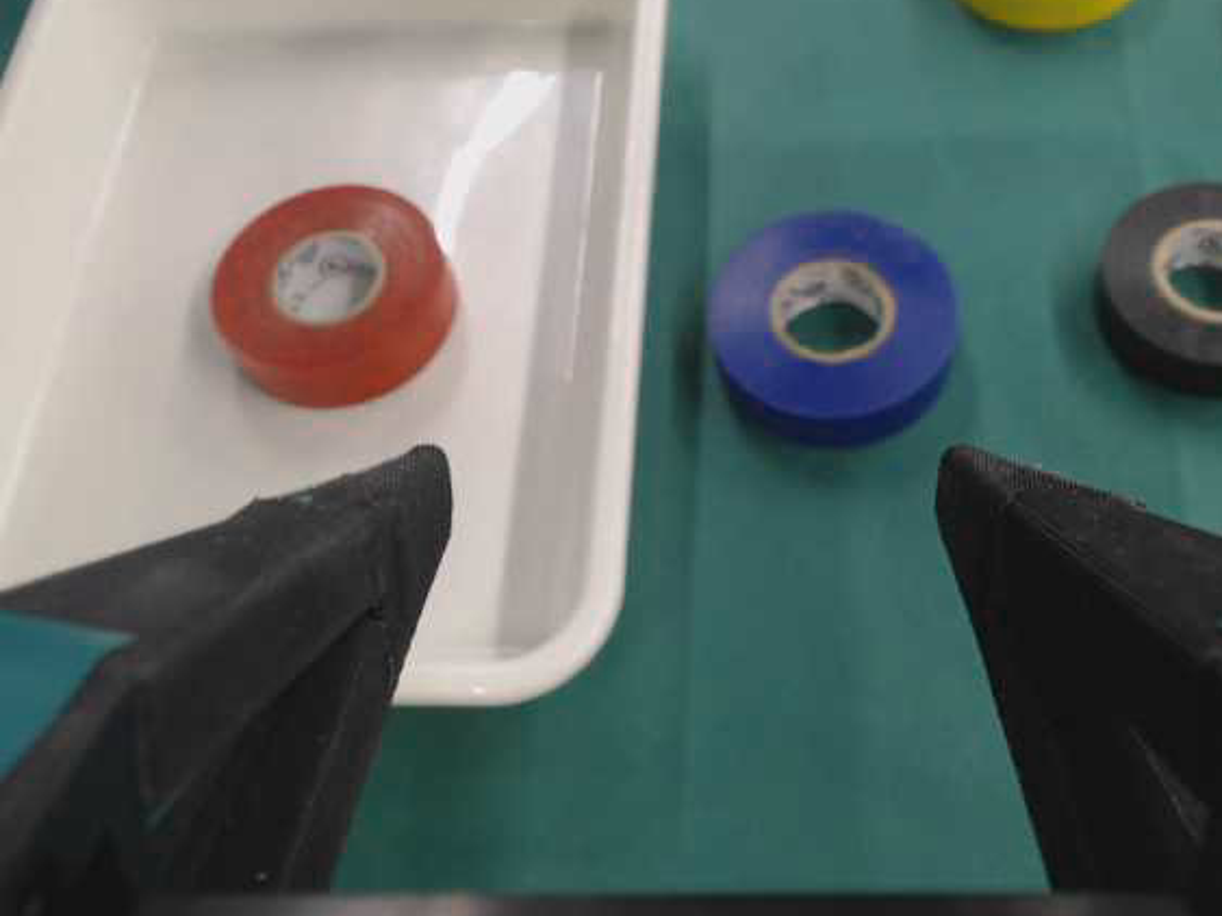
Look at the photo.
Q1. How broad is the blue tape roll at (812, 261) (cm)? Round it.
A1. about 7 centimetres

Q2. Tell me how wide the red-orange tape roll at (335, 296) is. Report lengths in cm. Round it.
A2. about 7 centimetres

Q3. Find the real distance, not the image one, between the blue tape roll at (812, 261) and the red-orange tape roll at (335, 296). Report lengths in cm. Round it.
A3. about 15 centimetres

